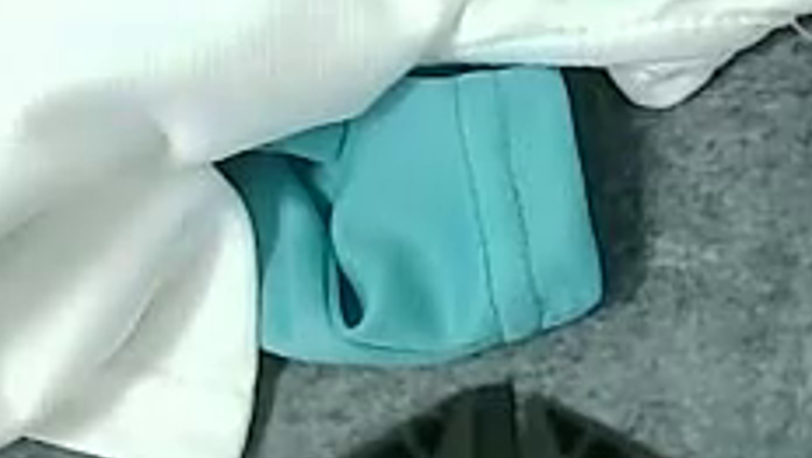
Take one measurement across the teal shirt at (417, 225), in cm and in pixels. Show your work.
Actual size ≈ 4.4 cm
Opposite edges: (388, 94), (447, 360)
Apparent size = √((447 − 388)² + (360 − 94)²) = 272 px
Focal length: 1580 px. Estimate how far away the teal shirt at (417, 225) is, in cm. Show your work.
Depth = focal length × actual size ÷ apparent size = 1580 × 4.4 ÷ 272 = 25.6 cm
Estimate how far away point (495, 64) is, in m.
0.26
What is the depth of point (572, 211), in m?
0.25
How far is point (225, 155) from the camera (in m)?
0.24
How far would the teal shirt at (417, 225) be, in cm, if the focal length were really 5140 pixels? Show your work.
Depth = focal length × actual size ÷ apparent size = 5140 × 4.4 ÷ 272 = 83.1 cm
